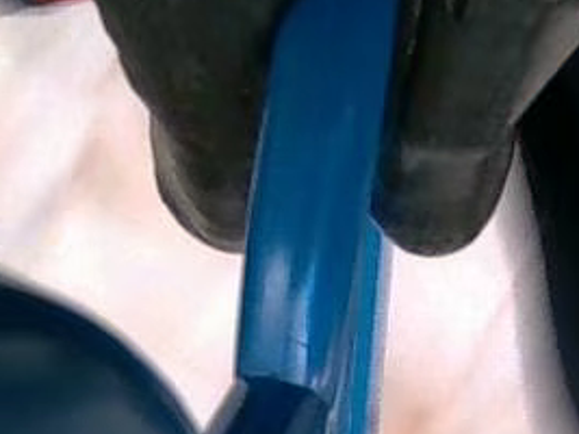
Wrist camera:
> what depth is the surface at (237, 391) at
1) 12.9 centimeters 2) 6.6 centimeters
2
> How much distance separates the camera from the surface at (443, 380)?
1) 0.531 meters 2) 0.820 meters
2
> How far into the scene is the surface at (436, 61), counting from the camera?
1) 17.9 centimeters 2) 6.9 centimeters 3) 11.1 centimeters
2
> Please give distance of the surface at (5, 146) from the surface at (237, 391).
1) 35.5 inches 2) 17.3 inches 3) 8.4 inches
1
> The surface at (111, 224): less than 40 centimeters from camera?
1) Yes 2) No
2
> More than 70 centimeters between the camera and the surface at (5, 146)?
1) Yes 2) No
1
